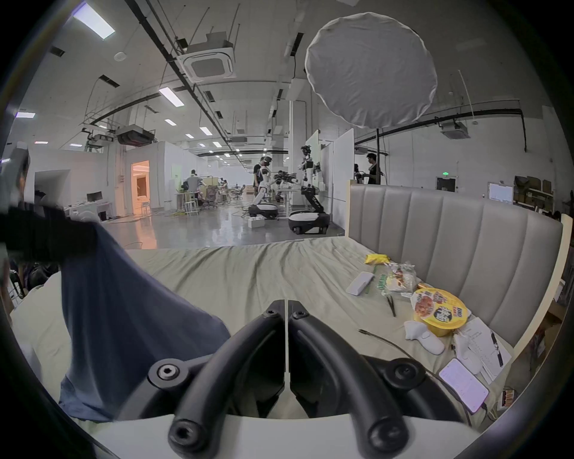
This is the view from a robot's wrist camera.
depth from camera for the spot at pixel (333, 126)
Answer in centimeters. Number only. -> 647.8
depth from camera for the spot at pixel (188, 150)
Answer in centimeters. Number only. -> 639.9
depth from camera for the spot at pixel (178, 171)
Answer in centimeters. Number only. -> 611.3
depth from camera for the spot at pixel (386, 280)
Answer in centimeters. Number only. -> 54.2
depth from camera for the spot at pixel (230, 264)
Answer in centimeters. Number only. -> 72.6
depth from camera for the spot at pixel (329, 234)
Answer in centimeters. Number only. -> 284.0
